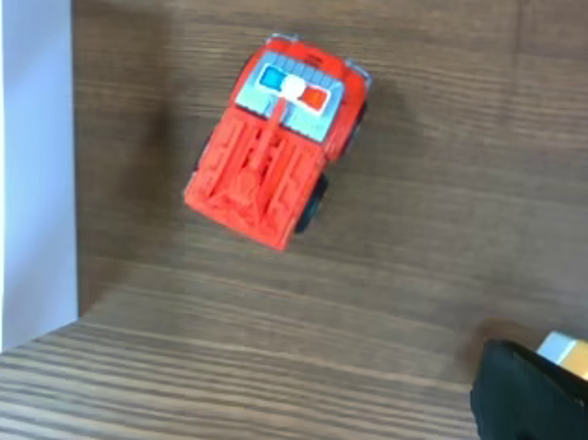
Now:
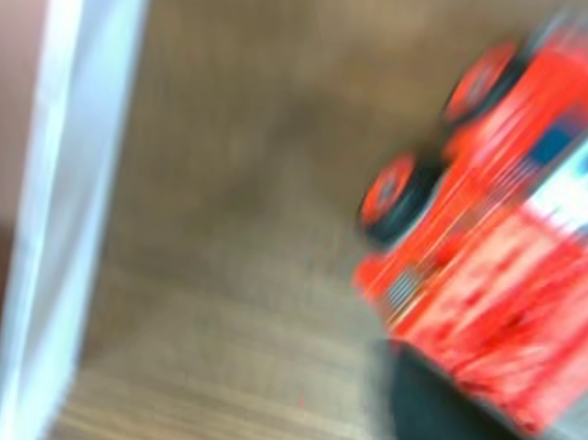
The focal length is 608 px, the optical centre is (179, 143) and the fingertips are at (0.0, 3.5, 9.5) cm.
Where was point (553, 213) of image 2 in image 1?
[249, 103]
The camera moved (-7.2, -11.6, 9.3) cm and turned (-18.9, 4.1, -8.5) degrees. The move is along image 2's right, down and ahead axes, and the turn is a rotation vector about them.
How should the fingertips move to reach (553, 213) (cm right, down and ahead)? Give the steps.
Match in image 1: (249, 103)
Lens distortion: small
With the camera's turn undone = (249, 103) rotated by (18.9, -4.1, 8.5) degrees = (230, -100)
Shift in x = 230 - 553 = -323 px
Pixels from centre = 230 - 179 = 51 px
Depth = (focal length * move right - pixels from centre * move ahead) / shift = (608 * (-7.2) - 51 * 9.3) / (-323) = (-4377.6 - 474.3) / (-323) = -4851.9 / (-323) = 15.0 cm
Right of the camera = (x - centre x) * depth / focal length = (553 - 179) * 15.0 / 608 = 9.2 cm
Down from the camera = (y - centre y) * depth / focal length = (213 - 143) * 15.0 / 608 = 1.7 cm
From the fingertips = (right, down, depth) - fingertips = (9.2, 1.7, 15.0) - (0.0, 3.5, 9.5) = (9.2, -1.8, 5.5) cm
Between the fingers? no
